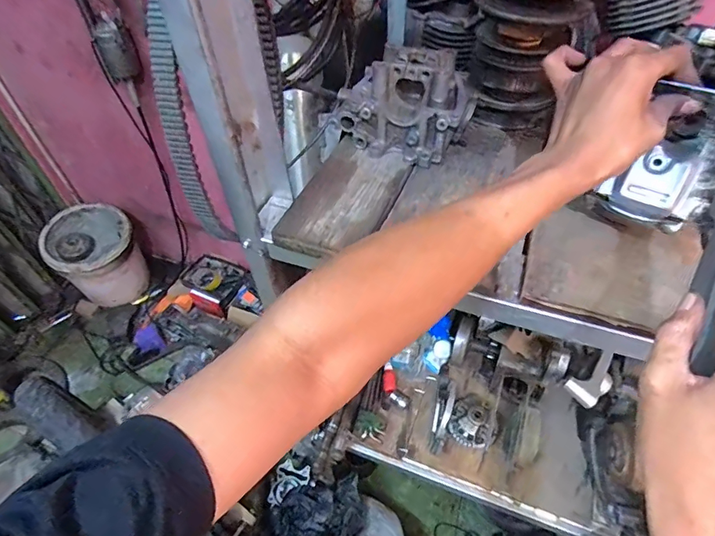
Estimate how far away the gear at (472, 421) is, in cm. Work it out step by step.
Opposite edges: (473, 394), (473, 448)
True size ≈ 11.3 cm
Size in the image = 448 - 394 = 54 px
Focal length ≈ 440 px
Depth = focal length * true size / size in the image = 440 * 11.3 / 54 = 92.1 cm
